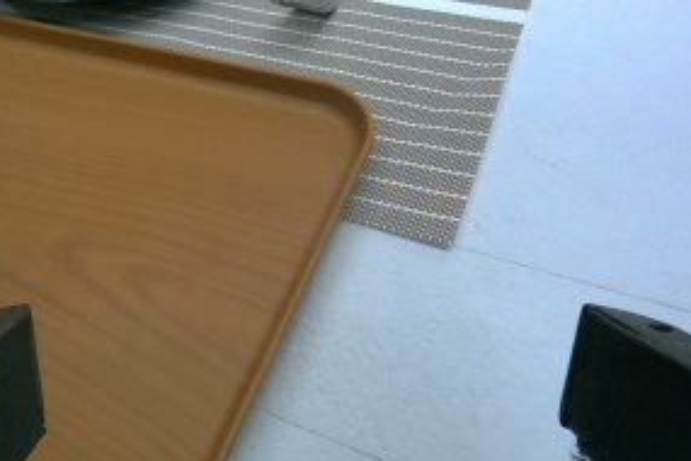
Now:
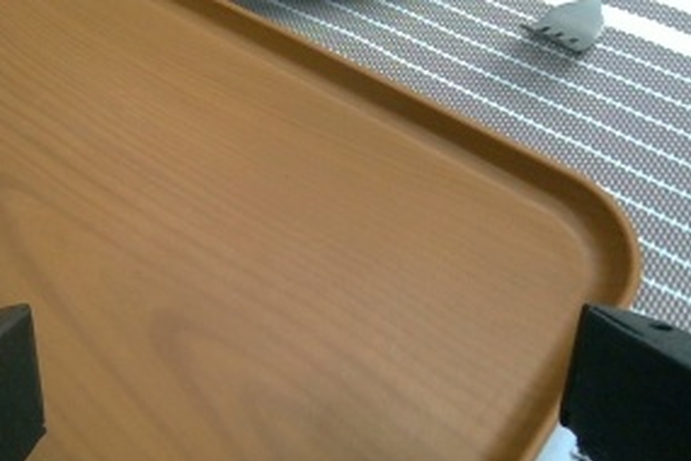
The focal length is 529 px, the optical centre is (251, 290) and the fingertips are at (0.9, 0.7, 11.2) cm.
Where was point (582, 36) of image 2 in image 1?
[324, 5]
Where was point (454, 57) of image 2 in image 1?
[244, 36]
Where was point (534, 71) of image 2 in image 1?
[299, 34]
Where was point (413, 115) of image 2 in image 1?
[221, 75]
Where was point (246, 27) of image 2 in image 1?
[89, 45]
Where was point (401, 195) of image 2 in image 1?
[221, 127]
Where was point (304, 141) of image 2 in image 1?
[146, 110]
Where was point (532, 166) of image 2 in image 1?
[300, 85]
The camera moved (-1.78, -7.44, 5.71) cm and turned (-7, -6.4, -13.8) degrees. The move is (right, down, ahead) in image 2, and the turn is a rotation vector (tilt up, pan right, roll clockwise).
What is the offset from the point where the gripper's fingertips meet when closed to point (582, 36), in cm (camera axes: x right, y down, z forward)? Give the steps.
Match in image 1: (324, 5)
Lens distortion: small
Without the rotation = (324, 5) rotated by (7, 6.4, 13.8) degrees = (475, -58)
Shift in x = 475 - 582 = -107 px
Pixels from centre = 475 - 251 = 224 px
Depth = (focal length · move right - pixels from centre · move ahead) / shift = (529 · (-1.78) - 224 · 5.71) / (-107) = (-941.62 - 1279.04) / (-107) = -2220.66 / (-107) = 20.8 cm
Right of the camera ≈ 13.2 cm
Down from the camera ≈ -10.0 cm
From the fingertips = (right, down, depth) - fingertips = (13.2, -10.0, 20.8) - (0.9, 0.7, 11.2) = (12.3, -10.7, 9.6) cm
If I closed now, would that point be between the fingertips? no
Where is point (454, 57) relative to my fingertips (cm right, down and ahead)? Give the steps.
Match in image 1: (244, 36)
Lens distortion: small
Without the rotation = (244, 36) rotated by (7, 6.4, 13.8) degrees = (379, -38)
Shift in y = -38 - 57 = -95 px
Pixels from centre = -38 - 290 = -328 px
Depth = (focal length · move down - pixels from centre · move ahead) / shift = (529 · (-7.44) - (-328) · 5.71) / (-95) = (-3935.76 - (-1872.88)) / (-95) = -2062.88 / (-95) = 21.7 cm
Right of the camera ≈ 8.5 cm
Down from the camera ≈ -9.7 cm
From the fingertips = (right, down, depth) - fingertips = (8.5, -9.7, 21.7) - (0.9, 0.7, 11.2) = (7.6, -10.4, 10.5) cm
If I closed now, would that point be between the fingertips? no
